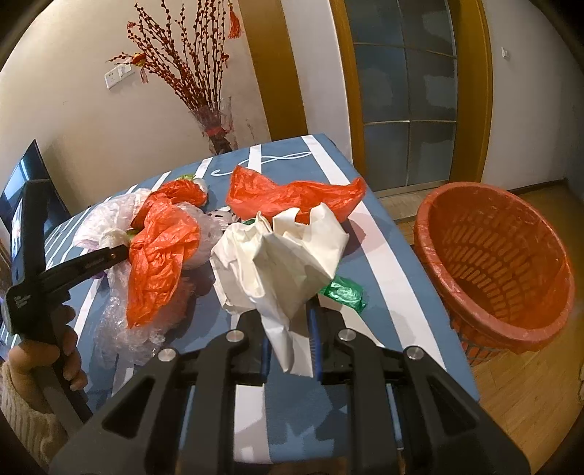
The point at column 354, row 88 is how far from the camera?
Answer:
The depth is 75.4cm.
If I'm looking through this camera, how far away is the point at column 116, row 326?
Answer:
The camera is 14.8cm from the point at column 116, row 326.
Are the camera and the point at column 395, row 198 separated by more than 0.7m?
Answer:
yes
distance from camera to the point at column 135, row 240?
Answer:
The depth is 19.6cm.
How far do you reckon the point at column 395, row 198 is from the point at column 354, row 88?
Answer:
Roughly 91.8cm in a straight line.
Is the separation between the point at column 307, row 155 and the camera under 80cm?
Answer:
yes
